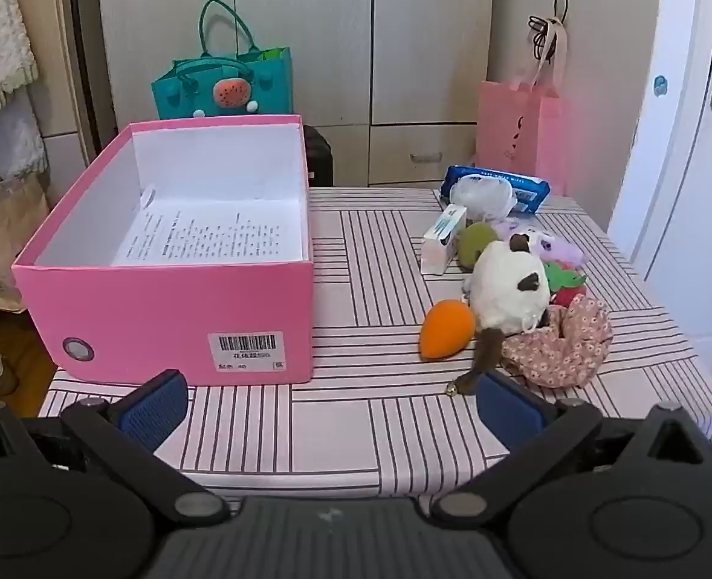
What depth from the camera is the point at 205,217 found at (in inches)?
19.72

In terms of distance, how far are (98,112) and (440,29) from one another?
100.3 cm

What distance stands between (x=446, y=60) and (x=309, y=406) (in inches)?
44.80

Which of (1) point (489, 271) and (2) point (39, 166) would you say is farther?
(2) point (39, 166)

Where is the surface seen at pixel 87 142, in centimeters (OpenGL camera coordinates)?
(-84.1, 45.7, -118.1)

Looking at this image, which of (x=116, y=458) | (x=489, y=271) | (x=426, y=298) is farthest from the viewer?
(x=426, y=298)

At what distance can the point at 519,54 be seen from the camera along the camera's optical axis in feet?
3.30

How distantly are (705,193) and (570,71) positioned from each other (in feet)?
1.26

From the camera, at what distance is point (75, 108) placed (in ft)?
3.57

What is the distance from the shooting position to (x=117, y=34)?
899 mm

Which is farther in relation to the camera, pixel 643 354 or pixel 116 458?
pixel 643 354

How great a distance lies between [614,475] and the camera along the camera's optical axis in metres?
0.06

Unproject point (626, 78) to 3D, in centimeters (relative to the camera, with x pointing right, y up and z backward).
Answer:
(48.7, 36.2, -62.8)

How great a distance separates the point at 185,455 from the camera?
0.889 feet

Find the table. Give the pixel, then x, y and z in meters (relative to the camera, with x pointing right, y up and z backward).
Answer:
[358,428], at (0.003, -0.096, -0.302)

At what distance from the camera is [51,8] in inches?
33.87

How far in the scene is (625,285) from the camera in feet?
1.47

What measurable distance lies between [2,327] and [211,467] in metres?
1.48
